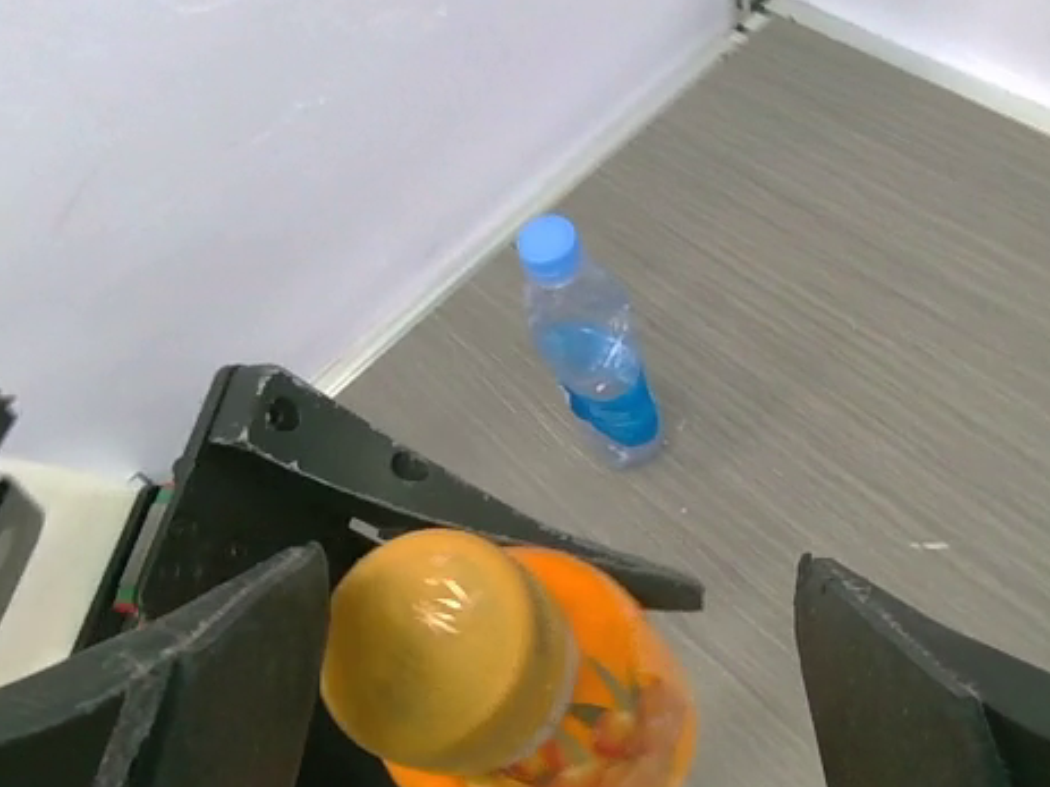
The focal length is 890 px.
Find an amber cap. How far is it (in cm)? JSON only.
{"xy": [445, 670], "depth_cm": 13.7}
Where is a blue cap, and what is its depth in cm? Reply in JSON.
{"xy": [552, 250], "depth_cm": 45.8}
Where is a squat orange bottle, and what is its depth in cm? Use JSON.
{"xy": [515, 692], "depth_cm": 13.8}
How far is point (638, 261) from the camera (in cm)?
71.9
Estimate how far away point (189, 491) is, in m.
0.192
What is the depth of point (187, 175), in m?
0.619
